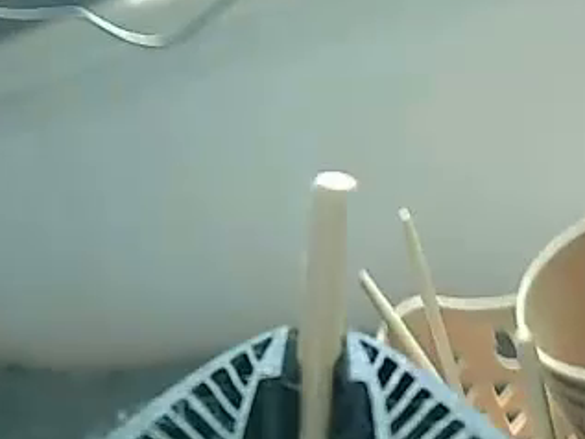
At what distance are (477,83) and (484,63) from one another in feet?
0.043

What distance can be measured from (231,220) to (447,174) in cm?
15.8

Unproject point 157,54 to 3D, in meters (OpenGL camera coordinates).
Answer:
(-0.078, 0.096, -0.491)

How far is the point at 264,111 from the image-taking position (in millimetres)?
492

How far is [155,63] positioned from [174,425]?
1.347 feet

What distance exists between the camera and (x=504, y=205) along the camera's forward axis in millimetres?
479

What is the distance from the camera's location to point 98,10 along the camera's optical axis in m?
0.451

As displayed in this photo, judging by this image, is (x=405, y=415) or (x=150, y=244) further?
(x=150, y=244)

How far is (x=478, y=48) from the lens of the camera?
0.417m

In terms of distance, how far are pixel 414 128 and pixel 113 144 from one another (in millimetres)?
205

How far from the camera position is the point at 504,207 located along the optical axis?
0.479 meters

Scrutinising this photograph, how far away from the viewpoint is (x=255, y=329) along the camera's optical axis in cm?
62.5

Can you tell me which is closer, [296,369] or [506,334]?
[296,369]

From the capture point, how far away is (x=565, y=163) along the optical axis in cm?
44.6

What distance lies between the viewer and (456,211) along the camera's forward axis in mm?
493

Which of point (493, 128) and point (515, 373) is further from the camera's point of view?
point (493, 128)

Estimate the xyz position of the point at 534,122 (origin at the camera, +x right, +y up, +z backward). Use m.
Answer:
(0.130, 0.052, -0.435)

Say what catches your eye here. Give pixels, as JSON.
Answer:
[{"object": "held chopstick", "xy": [325, 238]}]
